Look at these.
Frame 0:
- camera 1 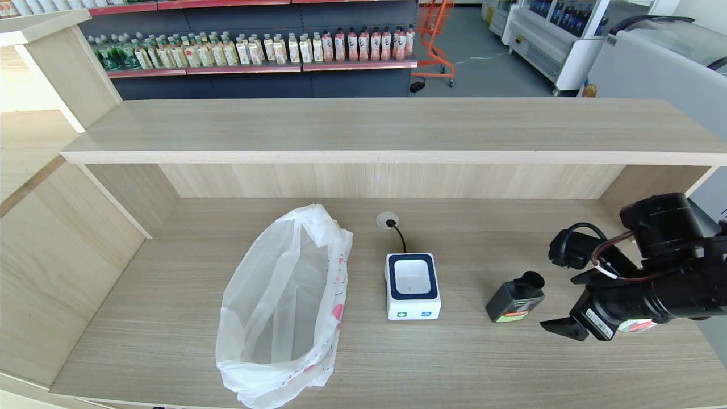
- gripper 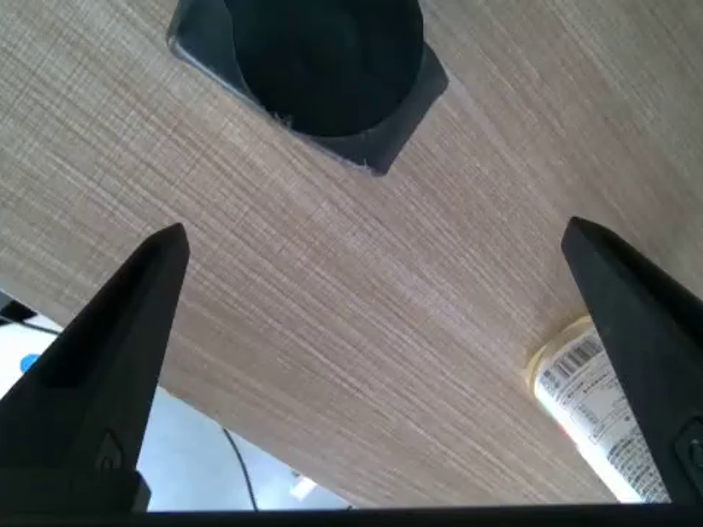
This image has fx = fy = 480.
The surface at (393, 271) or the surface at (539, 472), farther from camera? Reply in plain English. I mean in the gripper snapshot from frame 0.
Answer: That's the surface at (539, 472).
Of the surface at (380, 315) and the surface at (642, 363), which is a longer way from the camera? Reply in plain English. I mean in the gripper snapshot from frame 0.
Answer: The surface at (380, 315) is farther.
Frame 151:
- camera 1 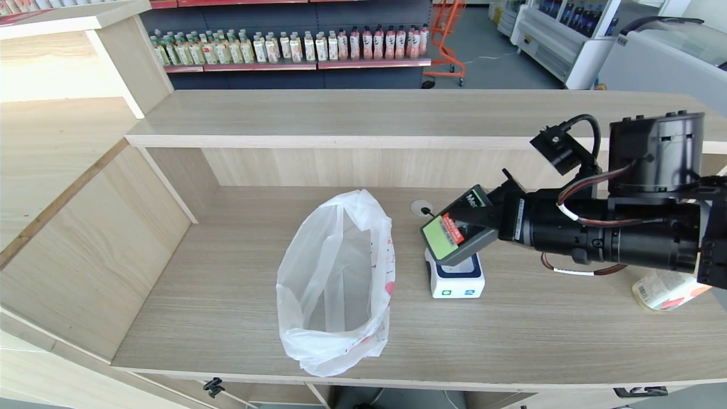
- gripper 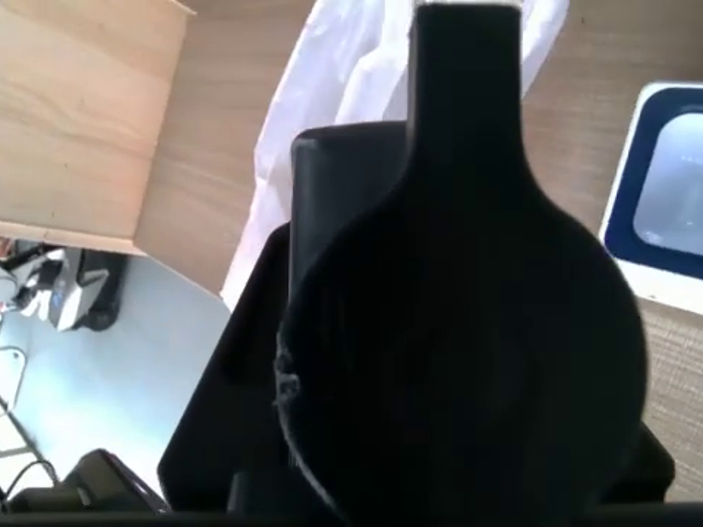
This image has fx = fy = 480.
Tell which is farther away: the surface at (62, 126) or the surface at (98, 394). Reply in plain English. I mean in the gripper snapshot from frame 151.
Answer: The surface at (98, 394) is deeper.
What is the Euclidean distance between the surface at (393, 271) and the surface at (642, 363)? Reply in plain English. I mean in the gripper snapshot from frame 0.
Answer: It's about 0.144 m.
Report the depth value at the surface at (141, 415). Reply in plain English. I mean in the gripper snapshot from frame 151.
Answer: About 1.756 m from the camera.
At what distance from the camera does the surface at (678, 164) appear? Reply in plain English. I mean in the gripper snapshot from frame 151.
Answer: The surface at (678, 164) sits about 0.249 m away.
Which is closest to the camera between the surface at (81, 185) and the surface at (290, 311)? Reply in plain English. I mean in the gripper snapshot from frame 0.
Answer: That would be the surface at (81, 185).
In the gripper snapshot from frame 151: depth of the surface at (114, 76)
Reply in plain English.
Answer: Approximately 0.577 m.
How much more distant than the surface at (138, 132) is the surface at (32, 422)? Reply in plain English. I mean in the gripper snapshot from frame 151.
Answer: About 1.627 m.
